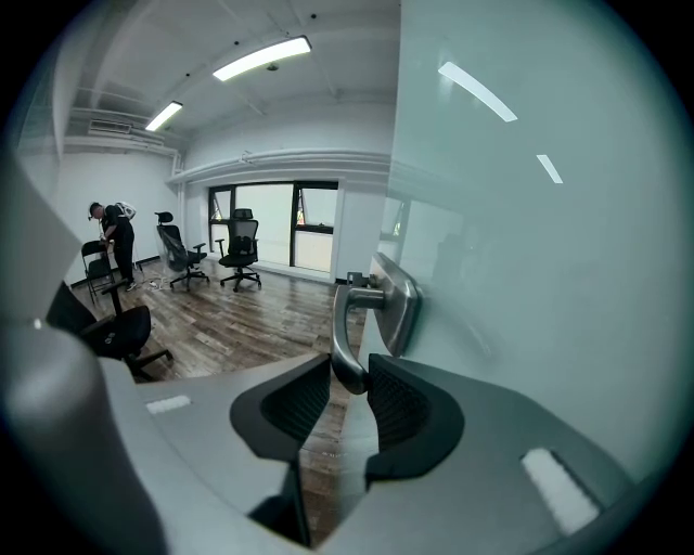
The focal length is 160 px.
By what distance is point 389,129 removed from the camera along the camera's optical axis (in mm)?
1829

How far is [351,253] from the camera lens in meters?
2.568

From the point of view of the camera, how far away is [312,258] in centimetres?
294.0

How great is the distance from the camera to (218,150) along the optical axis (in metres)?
2.233

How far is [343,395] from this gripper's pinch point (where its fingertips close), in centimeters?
113.6

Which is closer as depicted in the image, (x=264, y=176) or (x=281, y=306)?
(x=281, y=306)

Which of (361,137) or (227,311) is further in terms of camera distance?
(361,137)

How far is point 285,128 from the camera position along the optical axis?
2.004 metres

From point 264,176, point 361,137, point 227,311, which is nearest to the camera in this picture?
point 227,311

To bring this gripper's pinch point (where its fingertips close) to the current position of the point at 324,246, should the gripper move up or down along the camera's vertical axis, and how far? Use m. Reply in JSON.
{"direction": "up", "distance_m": 0.514}

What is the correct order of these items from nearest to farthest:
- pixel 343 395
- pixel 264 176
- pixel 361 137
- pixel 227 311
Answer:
pixel 343 395 < pixel 227 311 < pixel 361 137 < pixel 264 176

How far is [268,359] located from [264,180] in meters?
2.881

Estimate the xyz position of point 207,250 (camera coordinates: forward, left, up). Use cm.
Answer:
(313.3, 326.6, 51.3)

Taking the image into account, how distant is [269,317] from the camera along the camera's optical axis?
1622mm

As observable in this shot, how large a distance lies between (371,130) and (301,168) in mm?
1178

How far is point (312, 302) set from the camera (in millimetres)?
2040

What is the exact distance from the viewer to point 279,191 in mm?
2668

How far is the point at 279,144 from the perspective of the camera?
2.102 metres

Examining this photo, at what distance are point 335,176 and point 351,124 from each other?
0.816 metres

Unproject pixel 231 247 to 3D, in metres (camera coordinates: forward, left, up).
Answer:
(2.139, 1.733, 0.377)

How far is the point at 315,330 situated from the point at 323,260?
5.127 feet

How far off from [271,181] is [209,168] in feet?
3.825

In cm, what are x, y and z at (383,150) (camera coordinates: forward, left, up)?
(193.7, -49.3, 170.2)

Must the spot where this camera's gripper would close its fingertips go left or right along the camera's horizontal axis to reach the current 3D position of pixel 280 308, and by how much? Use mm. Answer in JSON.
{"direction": "left", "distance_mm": 781}

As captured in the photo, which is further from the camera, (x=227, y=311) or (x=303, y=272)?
(x=303, y=272)

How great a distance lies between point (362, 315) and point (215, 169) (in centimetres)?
352.5

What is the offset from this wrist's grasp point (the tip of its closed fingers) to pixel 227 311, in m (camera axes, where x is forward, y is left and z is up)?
(1.449, 1.327, -0.377)
